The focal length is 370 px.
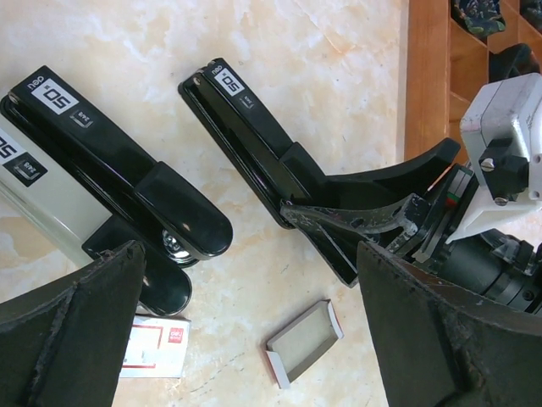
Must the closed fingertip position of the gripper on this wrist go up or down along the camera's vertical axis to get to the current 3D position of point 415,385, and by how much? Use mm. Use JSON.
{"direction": "down", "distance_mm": 29}

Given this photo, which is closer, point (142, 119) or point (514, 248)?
point (514, 248)

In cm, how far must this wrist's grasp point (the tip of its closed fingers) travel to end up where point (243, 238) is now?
14.6

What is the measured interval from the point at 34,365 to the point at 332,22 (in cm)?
38.7

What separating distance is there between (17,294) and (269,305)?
0.181m

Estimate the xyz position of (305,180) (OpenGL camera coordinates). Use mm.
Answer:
(25, 17, -274)

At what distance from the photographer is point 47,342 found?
0.245 feet

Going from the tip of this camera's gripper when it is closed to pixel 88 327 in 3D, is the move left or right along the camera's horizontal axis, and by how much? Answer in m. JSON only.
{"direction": "left", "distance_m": 0.040}

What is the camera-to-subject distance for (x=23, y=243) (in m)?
0.206

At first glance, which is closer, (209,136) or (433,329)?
(433,329)

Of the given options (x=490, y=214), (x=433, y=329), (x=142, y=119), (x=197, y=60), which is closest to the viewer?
(x=433, y=329)

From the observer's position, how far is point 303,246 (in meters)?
0.329

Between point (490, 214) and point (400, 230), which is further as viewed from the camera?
point (400, 230)

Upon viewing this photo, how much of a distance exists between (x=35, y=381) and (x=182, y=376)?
206mm

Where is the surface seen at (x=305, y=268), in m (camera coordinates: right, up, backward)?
(0.030, -0.058, -0.329)

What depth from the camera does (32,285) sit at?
0.680ft

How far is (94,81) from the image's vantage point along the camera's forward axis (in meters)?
0.235

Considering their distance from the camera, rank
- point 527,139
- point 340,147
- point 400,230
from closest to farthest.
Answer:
point 527,139 → point 400,230 → point 340,147

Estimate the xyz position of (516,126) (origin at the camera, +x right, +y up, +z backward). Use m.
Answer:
(0.099, 0.031, -0.153)

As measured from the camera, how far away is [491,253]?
21.7 centimetres

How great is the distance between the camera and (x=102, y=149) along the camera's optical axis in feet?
0.632

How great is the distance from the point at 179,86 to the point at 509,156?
21.2cm

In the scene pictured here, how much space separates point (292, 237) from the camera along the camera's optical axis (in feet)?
1.060

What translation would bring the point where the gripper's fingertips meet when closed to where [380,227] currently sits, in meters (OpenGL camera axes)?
(0.071, 0.006, -0.064)

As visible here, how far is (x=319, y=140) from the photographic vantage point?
1.149ft

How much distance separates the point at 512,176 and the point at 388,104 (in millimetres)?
272

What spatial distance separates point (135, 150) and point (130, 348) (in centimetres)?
12.5
